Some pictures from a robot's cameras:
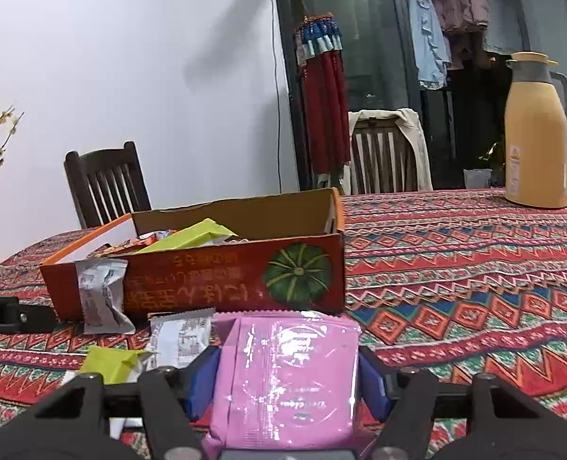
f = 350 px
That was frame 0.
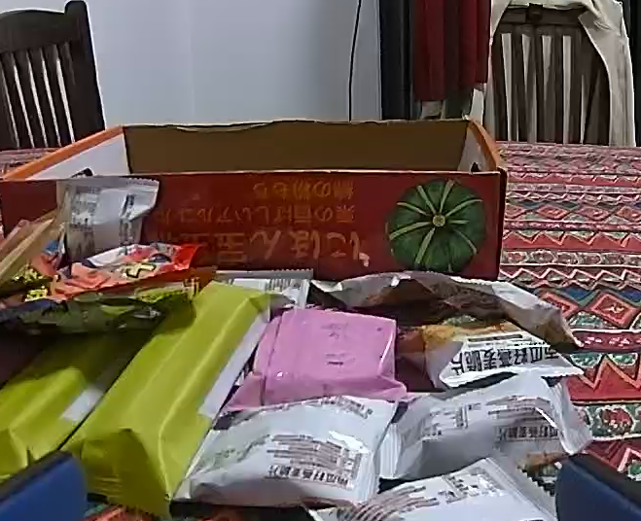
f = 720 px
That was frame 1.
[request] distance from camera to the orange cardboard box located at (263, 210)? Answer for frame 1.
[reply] 430 millimetres.
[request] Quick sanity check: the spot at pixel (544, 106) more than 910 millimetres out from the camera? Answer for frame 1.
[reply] Yep.
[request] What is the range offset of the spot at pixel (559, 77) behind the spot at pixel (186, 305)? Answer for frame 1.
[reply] 1433 millimetres.
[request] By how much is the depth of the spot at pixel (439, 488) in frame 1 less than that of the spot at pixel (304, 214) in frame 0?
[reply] 283 millimetres.
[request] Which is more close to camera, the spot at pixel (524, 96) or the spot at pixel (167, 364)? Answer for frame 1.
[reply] The spot at pixel (167, 364).
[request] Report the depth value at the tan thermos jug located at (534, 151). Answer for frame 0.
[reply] 526 millimetres.
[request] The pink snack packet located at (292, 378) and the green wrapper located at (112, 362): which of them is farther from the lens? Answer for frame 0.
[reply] The green wrapper.
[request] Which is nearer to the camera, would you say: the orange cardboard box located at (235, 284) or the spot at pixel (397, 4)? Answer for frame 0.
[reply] The orange cardboard box located at (235, 284).
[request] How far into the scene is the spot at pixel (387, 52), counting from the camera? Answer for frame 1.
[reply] 2016 millimetres.
